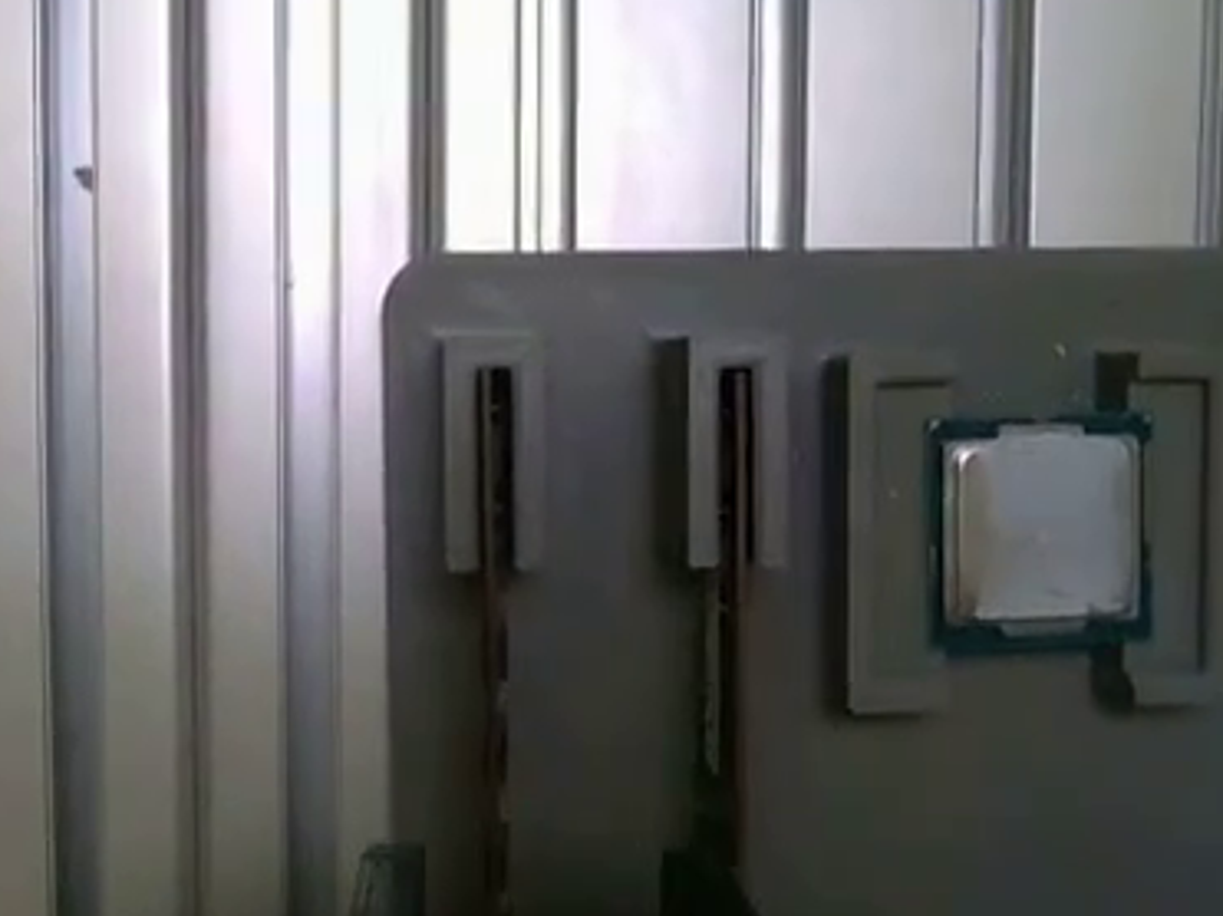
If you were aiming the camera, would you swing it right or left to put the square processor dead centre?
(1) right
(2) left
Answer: 1
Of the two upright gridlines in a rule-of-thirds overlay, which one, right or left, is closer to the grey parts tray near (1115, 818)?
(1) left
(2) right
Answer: 2
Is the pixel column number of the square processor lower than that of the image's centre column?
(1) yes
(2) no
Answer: 2
